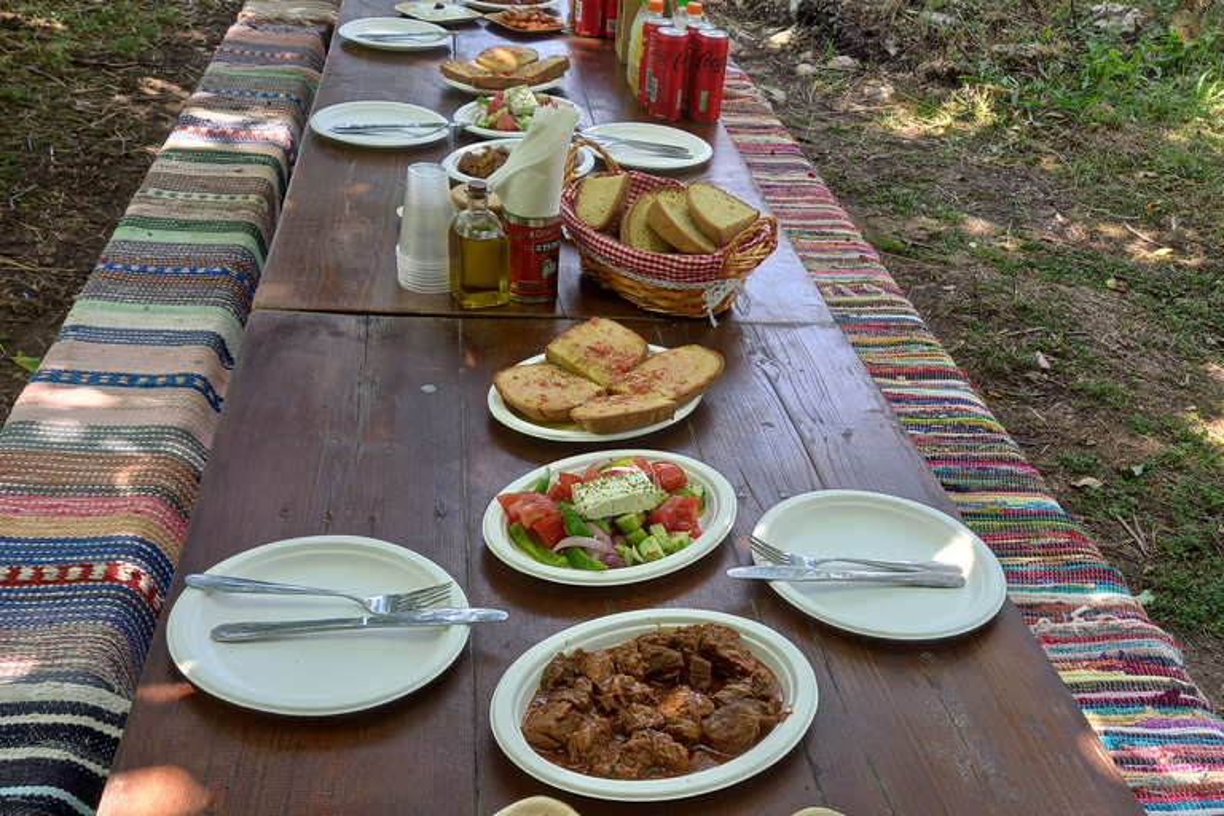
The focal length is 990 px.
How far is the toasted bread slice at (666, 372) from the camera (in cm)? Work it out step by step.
Edges: (610, 394), (697, 345)
True size ≈ 17.8 cm
Apparent size = √((697 − 610)² + (394 − 345)²) = 100 px
Depth = focal length × true size / apparent size = 990 × 17.8 / 100 = 176.2 cm
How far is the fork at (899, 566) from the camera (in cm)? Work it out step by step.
Edges: (748, 542), (960, 573)
True size ≈ 29.4 cm
Apparent size = √((960 − 748)² + (573 − 542)²) = 214 px
Depth = focal length × true size / apparent size = 990 × 29.4 / 214 = 136.0 cm
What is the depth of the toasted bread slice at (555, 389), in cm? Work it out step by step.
Edges: (493, 378), (604, 393)
True size ≈ 19.1 cm
Apparent size = √((604 − 493)² + (393 − 378)²) = 112 px
Depth = focal length × true size / apparent size = 990 × 19.1 / 112 = 168.8 cm
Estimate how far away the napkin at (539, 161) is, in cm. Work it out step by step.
Edges: (547, 105), (524, 218)
True size ≈ 21.2 cm
Apparent size = √((547 − 524)² + (218 − 105)²) = 115 px
Depth = focal length × true size / apparent size = 990 × 21.2 / 115 = 182.5 cm
